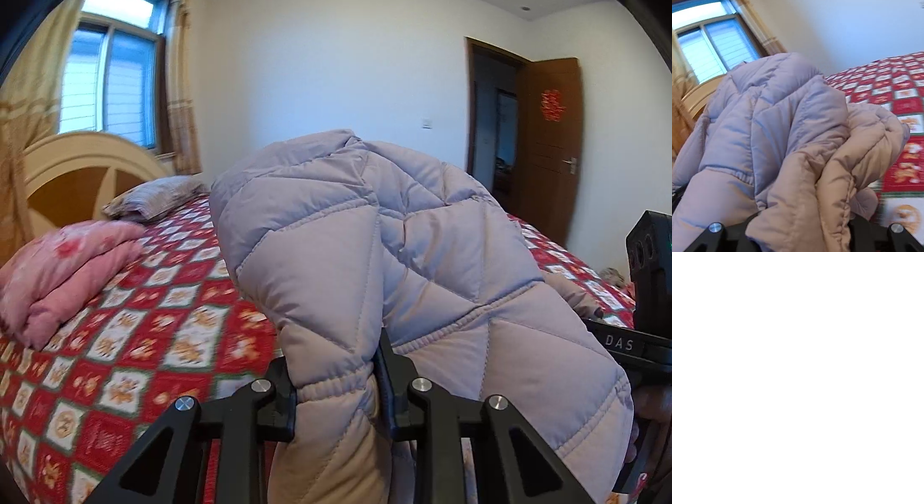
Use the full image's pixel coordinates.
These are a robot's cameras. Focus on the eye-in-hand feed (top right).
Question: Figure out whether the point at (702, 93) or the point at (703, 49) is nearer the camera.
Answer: the point at (702, 93)

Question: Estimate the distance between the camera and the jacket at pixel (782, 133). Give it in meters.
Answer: 0.12 m

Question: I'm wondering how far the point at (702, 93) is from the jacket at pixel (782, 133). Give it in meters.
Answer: 1.41 m

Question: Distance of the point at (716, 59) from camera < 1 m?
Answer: no

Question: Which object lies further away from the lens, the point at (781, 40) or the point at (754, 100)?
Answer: the point at (781, 40)

